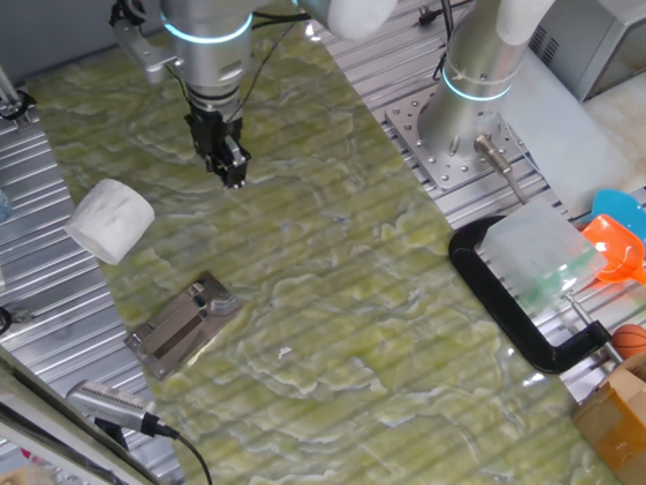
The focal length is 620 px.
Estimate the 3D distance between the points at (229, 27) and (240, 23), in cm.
1.6
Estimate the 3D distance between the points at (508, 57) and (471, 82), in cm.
7.7
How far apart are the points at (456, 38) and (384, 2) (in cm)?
41.6
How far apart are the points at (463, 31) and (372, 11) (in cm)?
40.8
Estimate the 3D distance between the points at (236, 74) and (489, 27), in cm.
43.2
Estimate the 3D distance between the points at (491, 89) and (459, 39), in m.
0.106
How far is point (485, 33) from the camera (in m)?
0.961
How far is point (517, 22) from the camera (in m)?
0.916
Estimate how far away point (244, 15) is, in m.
0.681
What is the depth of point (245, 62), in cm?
74.3
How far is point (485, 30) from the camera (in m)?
0.958
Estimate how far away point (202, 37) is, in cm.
67.2
